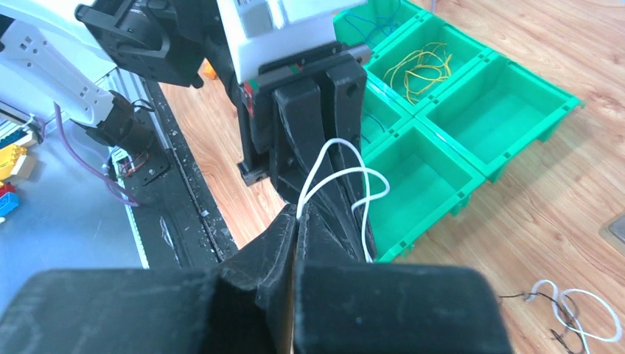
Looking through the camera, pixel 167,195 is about 60 cm away.
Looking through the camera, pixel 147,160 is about 65 cm away.
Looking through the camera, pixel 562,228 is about 39 cm away.
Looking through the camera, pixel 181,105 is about 69 cm away.
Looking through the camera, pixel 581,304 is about 35 cm away.
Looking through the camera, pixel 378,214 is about 46 cm away.
